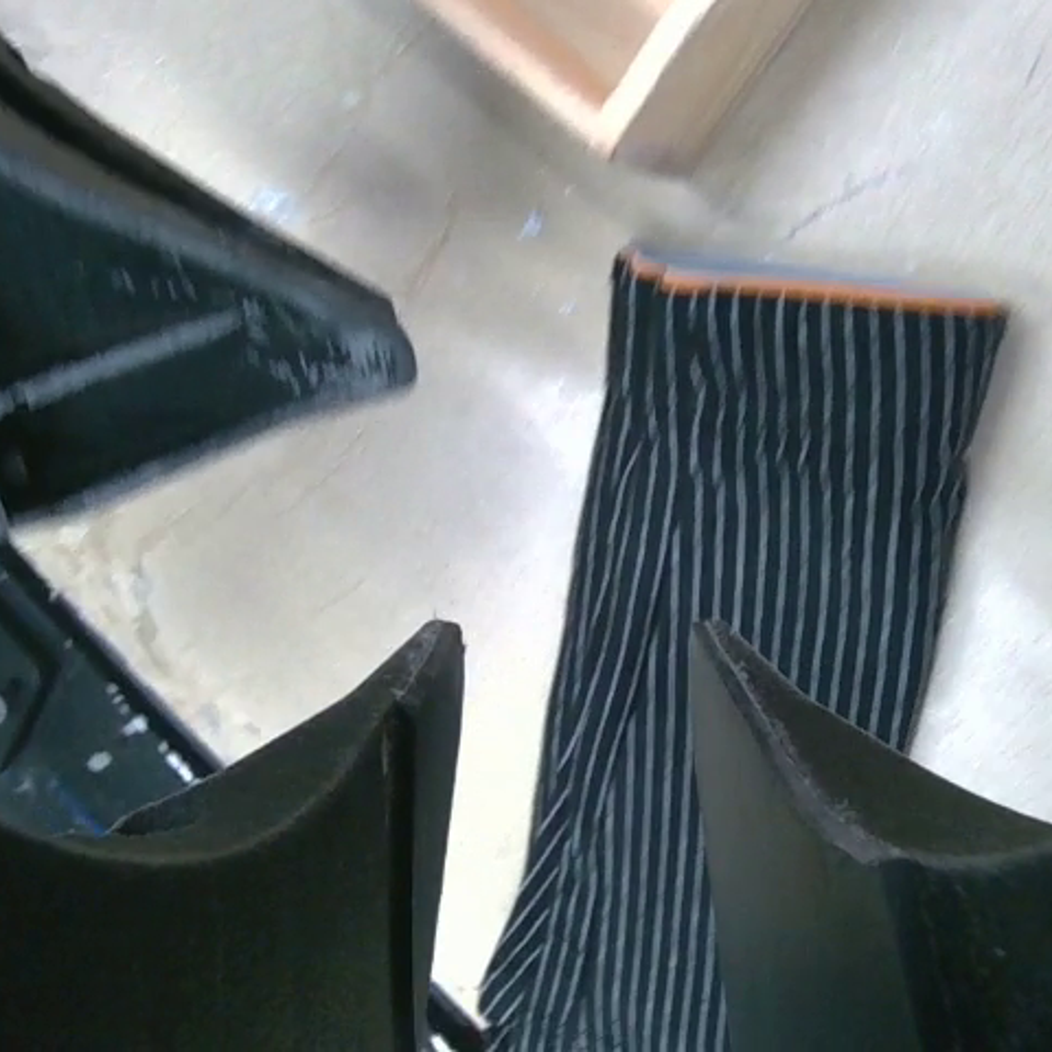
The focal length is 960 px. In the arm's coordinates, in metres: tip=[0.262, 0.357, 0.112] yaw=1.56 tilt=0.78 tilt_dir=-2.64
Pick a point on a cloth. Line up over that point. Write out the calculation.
Cloth: at (796, 384)
Going straight down, the gripper lands at: (752, 520)
Gap right in the image ≈ 0.012 m
Gap up in the image ≈ 0.035 m
Image right, in the arm's axes = (cos(yaw), sin(yaw)) = (cos(1.56), sin(1.56)) = (0.011, 1.000)
Image up, in the arm's axes = (-sin(yaw), cos(yaw)) = (-1.000, 0.011)
Move = gap right × image right + gap up × image up = 0.012 × (0.011, 1.000) + 0.035 × (-1.000, 0.011) = (-0.035, 0.012) m
New position = tip + move = (0.262, 0.357) + (-0.035, 0.012) = (0.227, 0.369) m
Length of the move = √((-0.035)² + 0.012²) = 0.037 m
Lined up before moving (within 0.02 m)? 0.037 ≥ 0.02, so no
